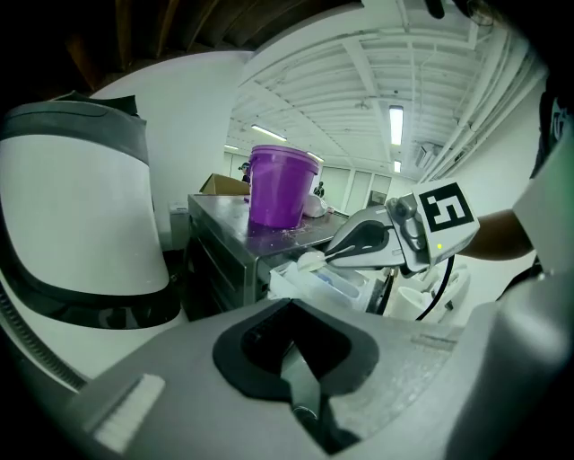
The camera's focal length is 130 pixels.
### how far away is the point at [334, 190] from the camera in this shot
17.4 feet

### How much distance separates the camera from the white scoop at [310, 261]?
0.6 feet

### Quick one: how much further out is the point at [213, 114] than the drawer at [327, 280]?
2.7 feet

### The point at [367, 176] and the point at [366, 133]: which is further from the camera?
the point at [367, 176]

